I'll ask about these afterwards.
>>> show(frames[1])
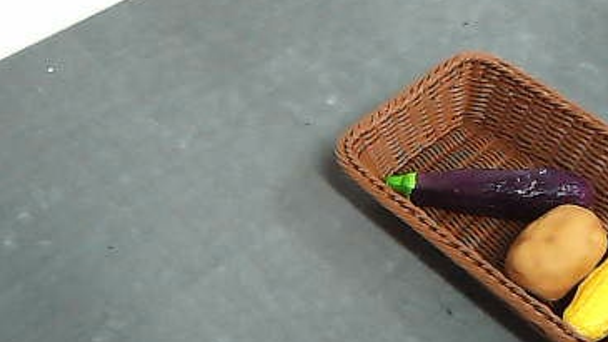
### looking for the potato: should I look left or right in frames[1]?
right

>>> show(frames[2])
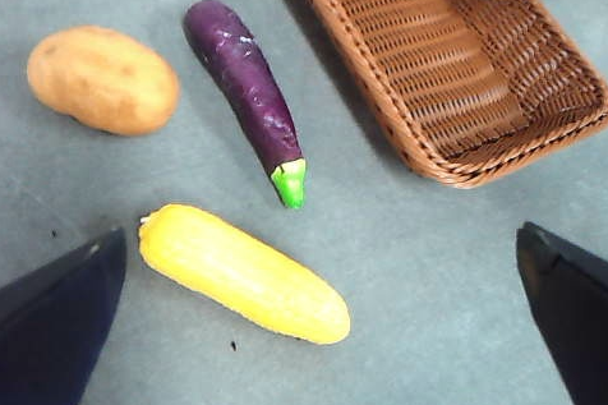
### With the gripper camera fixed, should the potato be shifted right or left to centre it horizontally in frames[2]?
right

